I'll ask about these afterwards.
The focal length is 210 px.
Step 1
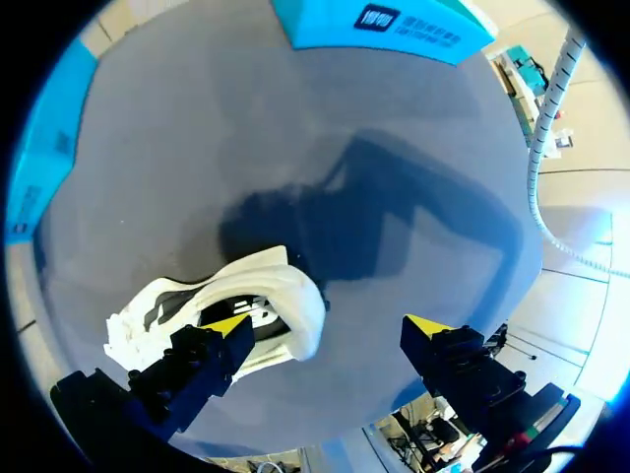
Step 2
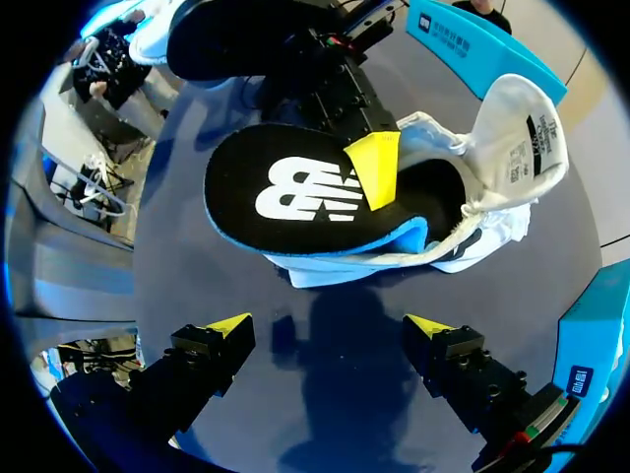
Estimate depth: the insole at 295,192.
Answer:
0.077 m.
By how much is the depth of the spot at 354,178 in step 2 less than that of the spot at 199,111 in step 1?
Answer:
0.082 m.
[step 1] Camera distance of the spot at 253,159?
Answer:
0.203 m.
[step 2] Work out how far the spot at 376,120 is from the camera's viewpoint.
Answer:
0.081 m.
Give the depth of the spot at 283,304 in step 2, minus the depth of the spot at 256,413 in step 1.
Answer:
-0.037 m.
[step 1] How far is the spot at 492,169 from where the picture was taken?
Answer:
0.307 m.
